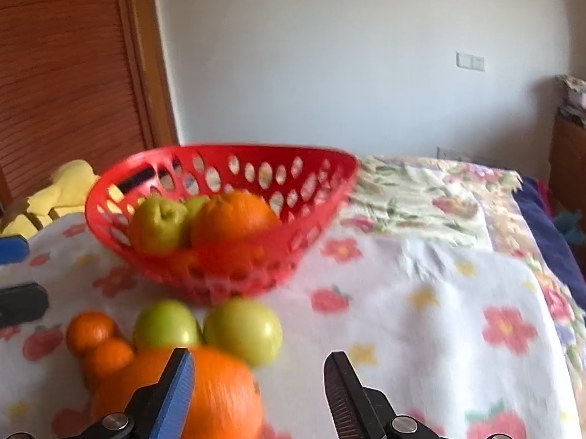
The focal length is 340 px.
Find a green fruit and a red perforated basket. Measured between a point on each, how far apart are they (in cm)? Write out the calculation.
Green fruit: pixel (244, 327), depth ≈ 21.7 cm
Red perforated basket: pixel (306, 185), depth ≈ 35.3 cm
Gap across the image ≈ 13.9 cm
Depth gap = 35.3 − 21.7 = 13.6 cm
Distance = √(gap across the image² + depth gap²) = √(13.9² + 13.6²) = 19.4 cm
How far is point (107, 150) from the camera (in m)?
1.11
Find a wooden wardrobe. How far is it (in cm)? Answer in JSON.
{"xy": [0, 102], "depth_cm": 66.0}
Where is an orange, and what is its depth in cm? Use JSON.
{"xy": [89, 327], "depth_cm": 23.5}
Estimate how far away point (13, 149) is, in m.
0.75
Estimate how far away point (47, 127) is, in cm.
84.3
